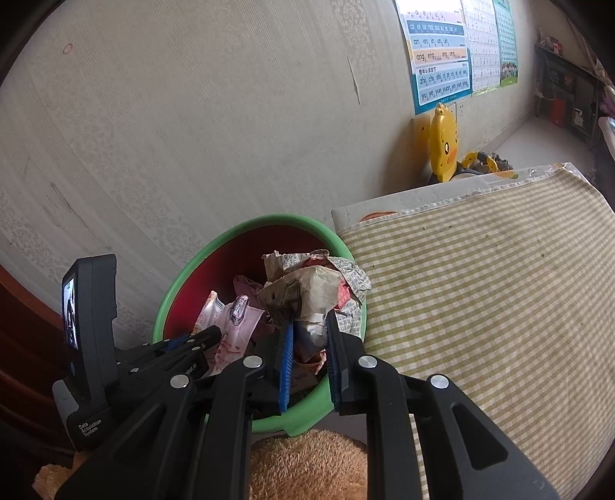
Between the green-and-cream checked cloth at (481, 308) and the point at (462, 110), the one more in the foreground is the green-and-cream checked cloth at (481, 308).
In this photo, of the point at (157, 212) and the point at (429, 332), the more distant one is the point at (157, 212).
The camera's distance to the point at (462, 375) comes out to 14.8 cm.
Between the point at (421, 246) and the point at (181, 223), the one lying at greater depth is the point at (181, 223).
The point at (468, 256) has a depth from the camera of 20.7 cm.
